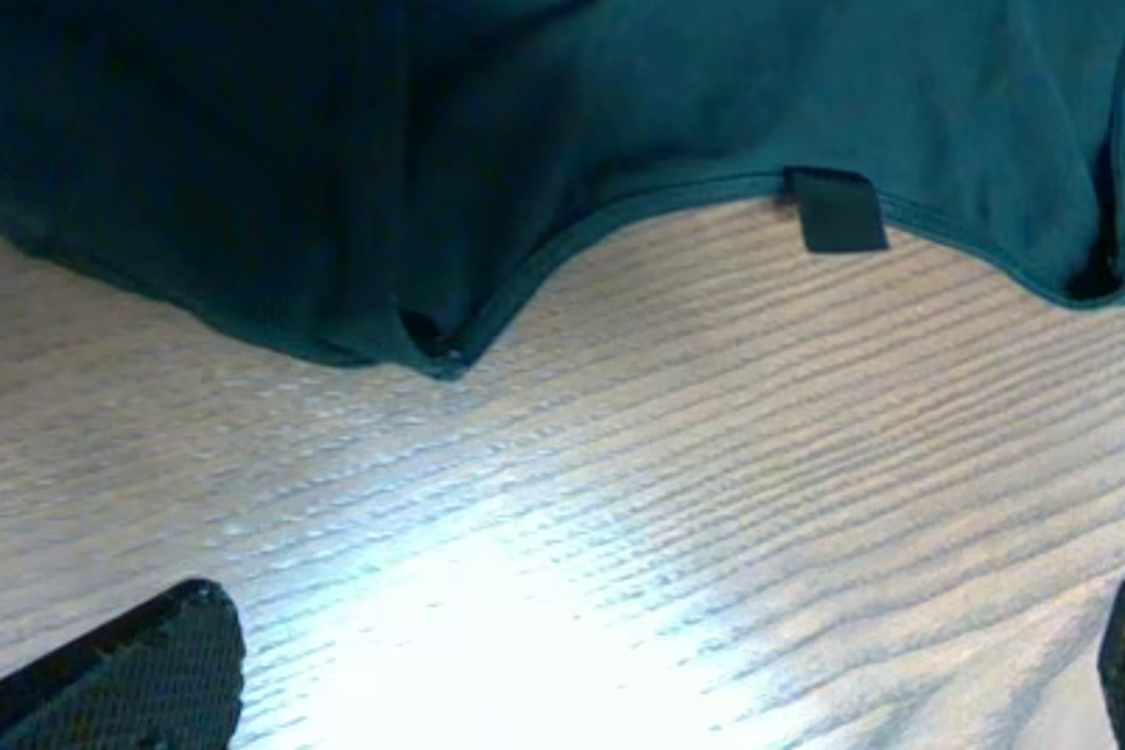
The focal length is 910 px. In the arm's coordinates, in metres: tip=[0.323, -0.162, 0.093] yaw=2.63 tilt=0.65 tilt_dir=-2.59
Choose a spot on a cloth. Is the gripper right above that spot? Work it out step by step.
Cloth: pixel (309, 48)
Where the gripper would land: (479, 509)
Error right in the image ≈ -0.038 m
Error up in the image ≈ 0.093 m
Image right, in the arm's axes = (cos(yaw), sin(yaw)) = (cos(2.63), sin(2.63)) = (-0.872, 0.490)
Image up, in the arm's axes = (-sin(yaw), cos(yaw)) = (-0.490, -0.872)
Move = error right × image right + error up × image up = -0.038 × (-0.872, 0.490) + 0.093 × (-0.490, -0.872) = (-0.012, -0.100) m
New position = tip + move = (0.323, -0.162) + (-0.012, -0.100) = (0.311, -0.262) m
Distance to move = √((-0.012)² + (-0.100)²) = 0.101 m
Lined up (within 0.02 m)? 0.101 ≥ 0.02, so no
